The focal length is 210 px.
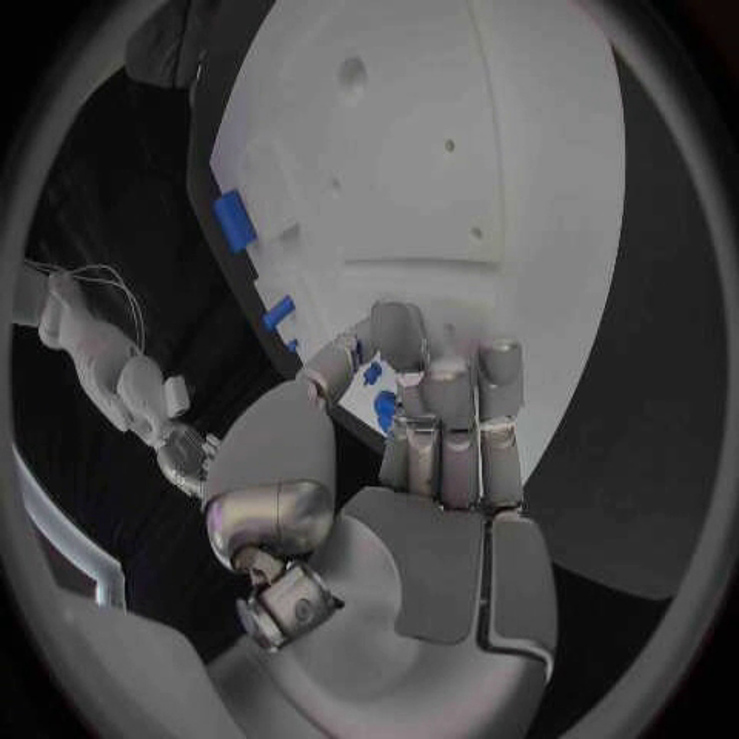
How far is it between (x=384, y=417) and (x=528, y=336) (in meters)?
0.155

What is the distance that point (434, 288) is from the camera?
0.109 m

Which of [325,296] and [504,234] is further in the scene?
[325,296]

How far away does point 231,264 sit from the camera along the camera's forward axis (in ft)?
1.239

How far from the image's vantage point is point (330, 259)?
6.11 inches

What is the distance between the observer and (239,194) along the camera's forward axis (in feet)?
0.598

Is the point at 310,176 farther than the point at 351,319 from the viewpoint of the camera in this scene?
No

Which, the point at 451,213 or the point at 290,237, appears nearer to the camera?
the point at 451,213

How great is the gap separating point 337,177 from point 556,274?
11.8 cm

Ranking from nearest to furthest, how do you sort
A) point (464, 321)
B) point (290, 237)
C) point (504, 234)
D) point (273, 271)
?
point (504, 234)
point (464, 321)
point (290, 237)
point (273, 271)

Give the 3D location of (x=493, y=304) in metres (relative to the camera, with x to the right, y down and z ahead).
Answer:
(0.057, -0.025, 0.088)

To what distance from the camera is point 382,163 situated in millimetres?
81

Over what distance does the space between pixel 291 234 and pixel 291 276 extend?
0.036 metres

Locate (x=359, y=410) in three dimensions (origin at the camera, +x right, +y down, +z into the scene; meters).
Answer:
(-0.021, 0.050, 0.320)

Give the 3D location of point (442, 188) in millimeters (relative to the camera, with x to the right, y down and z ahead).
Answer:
(29, -60, 72)

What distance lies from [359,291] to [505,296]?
9.6cm

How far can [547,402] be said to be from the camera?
10.0 cm

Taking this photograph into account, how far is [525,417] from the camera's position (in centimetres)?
11.8

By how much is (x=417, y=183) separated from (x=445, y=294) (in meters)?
0.046

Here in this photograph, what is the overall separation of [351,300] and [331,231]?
1.80 inches

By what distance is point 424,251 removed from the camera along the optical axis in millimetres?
96

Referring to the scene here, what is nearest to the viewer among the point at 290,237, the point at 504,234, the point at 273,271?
the point at 504,234

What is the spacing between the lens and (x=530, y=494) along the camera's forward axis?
0.546 feet
